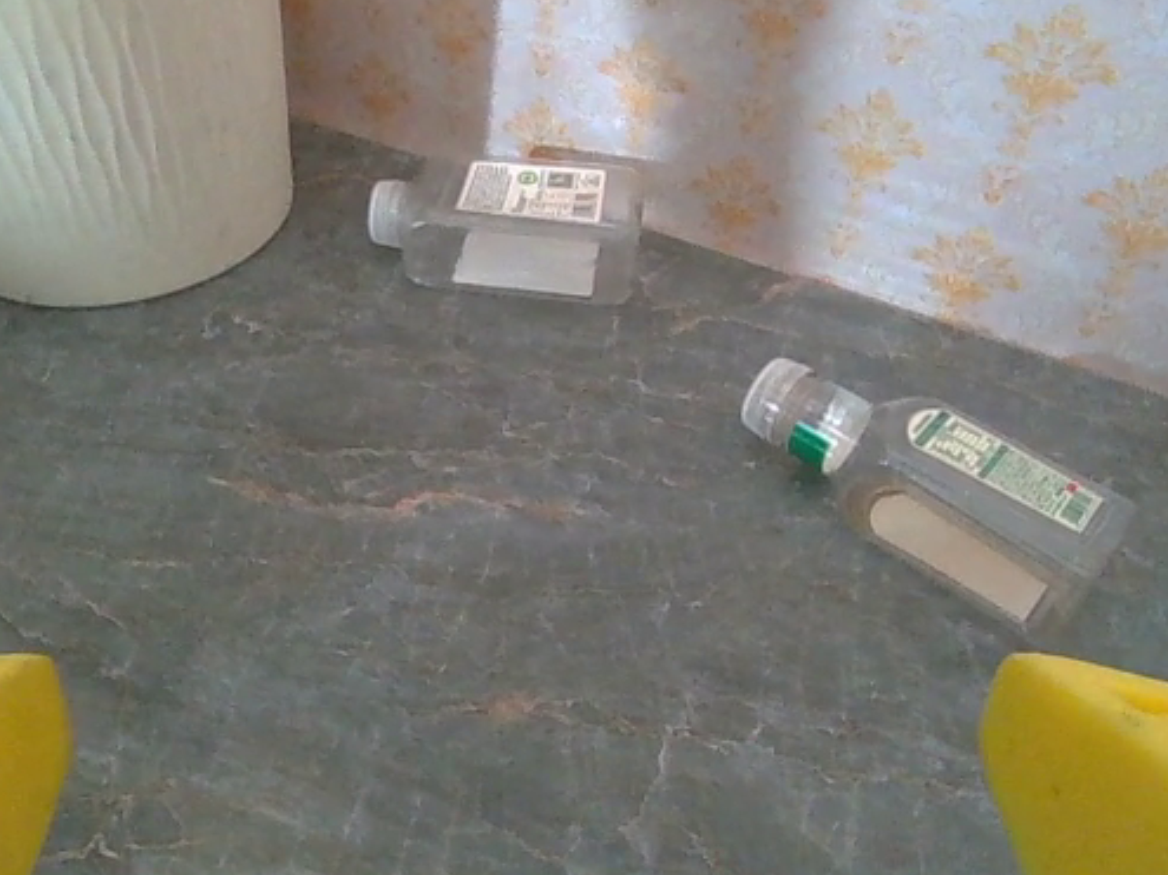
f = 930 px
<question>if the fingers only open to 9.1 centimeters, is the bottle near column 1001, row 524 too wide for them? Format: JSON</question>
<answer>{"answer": false}</answer>
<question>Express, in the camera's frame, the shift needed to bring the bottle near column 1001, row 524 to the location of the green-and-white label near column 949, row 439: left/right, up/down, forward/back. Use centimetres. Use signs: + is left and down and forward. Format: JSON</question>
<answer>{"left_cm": 1.2, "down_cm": -3.3, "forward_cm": 2.0}</answer>
